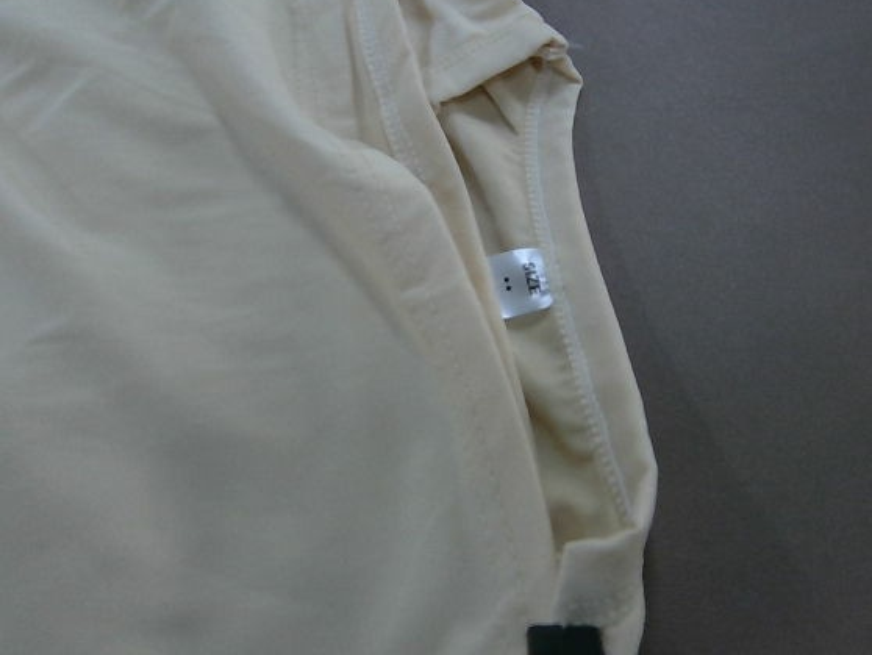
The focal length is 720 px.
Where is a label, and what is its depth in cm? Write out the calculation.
Pixel: (519, 279)
Opposite edges: (496, 287), (546, 275)
Apparent size = √((546 − 496)² + (287 − 275)²) = 51 px
Actual size ≈ 1.5 cm
Depth = focal length × actual size ÷ apparent size = 720 × 1.5 ÷ 51 = 21.2 cm
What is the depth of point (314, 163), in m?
0.236
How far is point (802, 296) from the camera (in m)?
0.198
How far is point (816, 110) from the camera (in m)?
0.225
